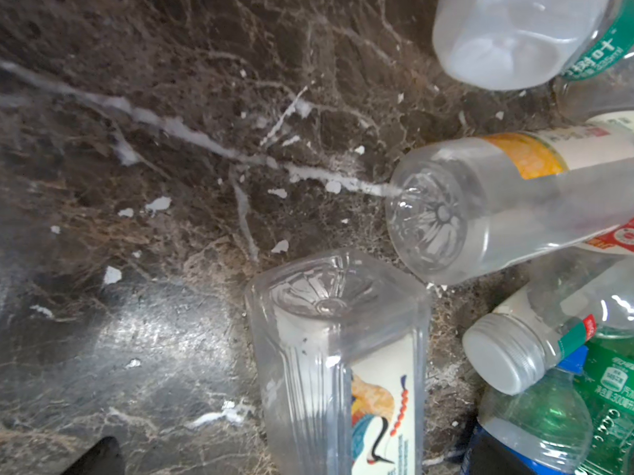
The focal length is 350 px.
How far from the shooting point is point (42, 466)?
0.416ft

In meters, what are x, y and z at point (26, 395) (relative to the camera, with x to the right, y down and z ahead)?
(-0.107, 0.054, 0.120)

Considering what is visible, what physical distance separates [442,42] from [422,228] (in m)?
0.069

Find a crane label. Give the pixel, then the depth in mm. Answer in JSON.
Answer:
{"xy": [383, 436], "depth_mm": 125}

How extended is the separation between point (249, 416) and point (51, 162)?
0.132 m

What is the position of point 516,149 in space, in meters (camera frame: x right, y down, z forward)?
(0.080, -0.033, 0.150)

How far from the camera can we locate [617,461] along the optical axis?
24.7 cm

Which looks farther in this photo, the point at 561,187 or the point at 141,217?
the point at 561,187

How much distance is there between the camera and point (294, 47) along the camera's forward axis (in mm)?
145

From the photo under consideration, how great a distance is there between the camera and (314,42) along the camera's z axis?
0.149 m

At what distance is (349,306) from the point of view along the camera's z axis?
0.125m

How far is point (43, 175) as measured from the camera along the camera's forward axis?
0.112 meters

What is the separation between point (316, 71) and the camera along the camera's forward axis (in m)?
0.151

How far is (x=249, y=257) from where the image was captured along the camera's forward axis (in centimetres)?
15.3

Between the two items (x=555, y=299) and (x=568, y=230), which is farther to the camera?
(x=555, y=299)

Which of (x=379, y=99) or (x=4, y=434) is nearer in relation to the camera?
(x=4, y=434)

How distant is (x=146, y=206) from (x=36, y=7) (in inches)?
2.49

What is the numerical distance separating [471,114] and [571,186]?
64 millimetres
